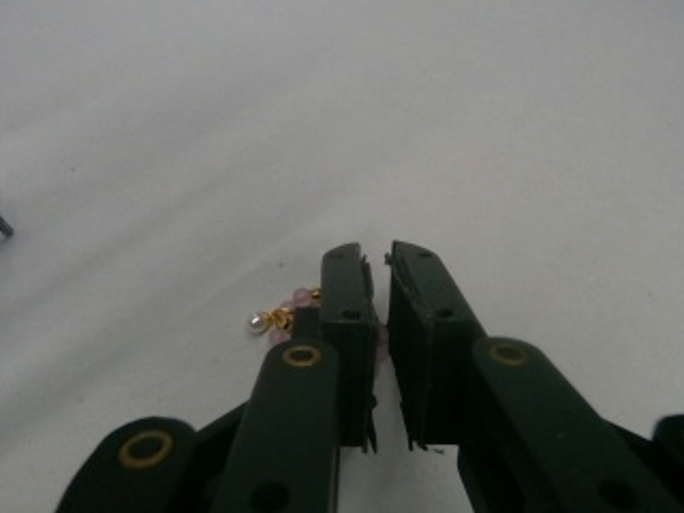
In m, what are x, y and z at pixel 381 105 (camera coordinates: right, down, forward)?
(0.012, -0.047, 0.146)

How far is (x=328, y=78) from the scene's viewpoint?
0.485ft

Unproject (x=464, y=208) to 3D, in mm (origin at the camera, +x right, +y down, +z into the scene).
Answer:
(35, -14, 134)

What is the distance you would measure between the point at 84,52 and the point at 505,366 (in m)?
0.146

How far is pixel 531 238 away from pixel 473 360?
78mm

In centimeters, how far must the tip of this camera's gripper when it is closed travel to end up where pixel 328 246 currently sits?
1.6

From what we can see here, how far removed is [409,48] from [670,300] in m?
0.112

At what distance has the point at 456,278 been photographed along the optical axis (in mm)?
124

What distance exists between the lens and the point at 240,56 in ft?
0.479

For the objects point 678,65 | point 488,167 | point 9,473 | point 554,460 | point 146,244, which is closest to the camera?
point 554,460

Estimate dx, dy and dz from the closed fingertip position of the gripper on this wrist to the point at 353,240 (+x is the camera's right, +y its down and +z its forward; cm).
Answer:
(-0.3, -1.2, 1.0)

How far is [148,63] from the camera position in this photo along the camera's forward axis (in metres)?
0.139

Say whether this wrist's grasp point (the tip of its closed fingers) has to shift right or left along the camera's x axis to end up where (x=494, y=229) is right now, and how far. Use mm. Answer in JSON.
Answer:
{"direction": "right", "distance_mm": 37}

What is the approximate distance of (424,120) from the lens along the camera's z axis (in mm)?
146

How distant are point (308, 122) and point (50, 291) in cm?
8.3

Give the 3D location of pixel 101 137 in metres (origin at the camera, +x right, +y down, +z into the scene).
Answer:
(-0.066, -0.033, 0.125)

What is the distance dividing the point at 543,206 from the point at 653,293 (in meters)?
0.038

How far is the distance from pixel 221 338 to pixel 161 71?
8.6 centimetres

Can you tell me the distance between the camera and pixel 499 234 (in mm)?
132

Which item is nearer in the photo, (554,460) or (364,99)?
(554,460)

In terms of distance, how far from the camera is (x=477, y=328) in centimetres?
7.2

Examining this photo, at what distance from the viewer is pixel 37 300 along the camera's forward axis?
104mm

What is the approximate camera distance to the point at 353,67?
0.151 metres

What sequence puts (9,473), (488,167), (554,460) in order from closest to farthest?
(554,460), (9,473), (488,167)

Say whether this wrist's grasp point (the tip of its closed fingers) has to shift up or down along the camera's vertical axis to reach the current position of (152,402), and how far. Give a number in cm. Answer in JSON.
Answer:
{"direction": "down", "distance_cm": 2.4}

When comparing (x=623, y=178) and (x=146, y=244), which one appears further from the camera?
(x=623, y=178)

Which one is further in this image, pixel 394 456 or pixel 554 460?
pixel 394 456
